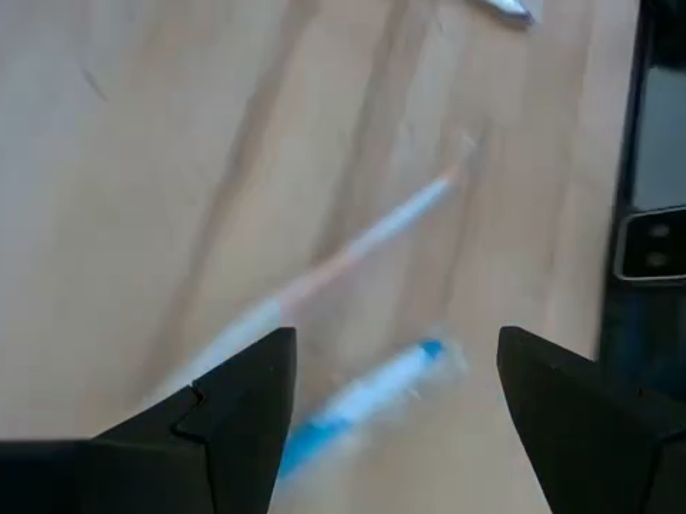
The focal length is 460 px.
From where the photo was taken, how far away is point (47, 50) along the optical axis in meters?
0.167

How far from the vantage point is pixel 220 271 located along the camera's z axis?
0.182m

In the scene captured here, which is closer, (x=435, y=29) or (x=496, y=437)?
(x=496, y=437)

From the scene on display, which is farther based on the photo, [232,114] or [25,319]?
[232,114]

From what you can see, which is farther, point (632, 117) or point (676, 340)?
point (632, 117)

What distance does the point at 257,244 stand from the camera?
190mm

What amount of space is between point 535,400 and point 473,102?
20.2 cm

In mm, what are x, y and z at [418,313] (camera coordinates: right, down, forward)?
(35, 27, 217)

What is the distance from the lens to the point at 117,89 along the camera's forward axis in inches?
6.91

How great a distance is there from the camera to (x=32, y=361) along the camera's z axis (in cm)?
15.2

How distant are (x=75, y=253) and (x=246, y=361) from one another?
0.359 ft

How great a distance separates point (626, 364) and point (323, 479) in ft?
0.637

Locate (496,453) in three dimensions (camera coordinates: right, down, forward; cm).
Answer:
(7.6, 9.7, 22.6)

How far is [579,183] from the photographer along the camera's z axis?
0.280m

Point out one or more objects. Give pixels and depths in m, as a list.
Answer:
- orange-white toothbrush (349, 260): 0.206 m
- blue toothbrush (370, 404): 0.197 m

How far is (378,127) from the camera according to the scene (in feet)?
0.731

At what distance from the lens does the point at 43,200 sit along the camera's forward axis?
160 mm

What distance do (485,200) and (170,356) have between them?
0.561 feet
